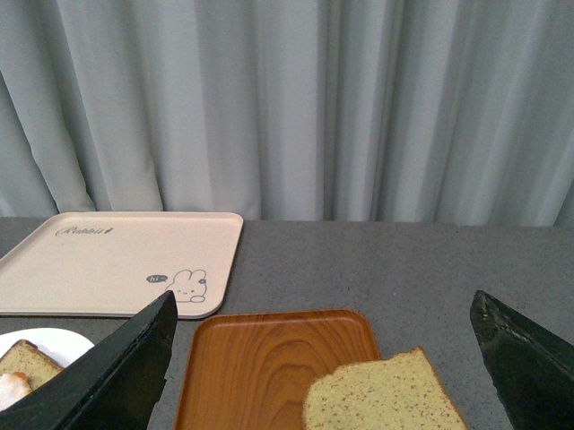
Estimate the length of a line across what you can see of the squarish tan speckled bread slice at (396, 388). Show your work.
Physical size ≈ 13.3 cm
Opposite edges: (308, 388), (445, 388)
Size in the image = 445 - 308 = 137 px
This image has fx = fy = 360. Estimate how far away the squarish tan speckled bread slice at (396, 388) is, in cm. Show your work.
Depth = focal length * physical size / size in the image = 360 * 13.3 / 137 = 34.9 cm
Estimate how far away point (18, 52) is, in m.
0.53
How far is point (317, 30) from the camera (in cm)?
52.6
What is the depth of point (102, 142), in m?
0.60
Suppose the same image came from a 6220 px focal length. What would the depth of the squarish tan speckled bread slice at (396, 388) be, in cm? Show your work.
Depth = focal length * physical size / size in the image = 6220 * 13.3 / 137 = 603.8 cm
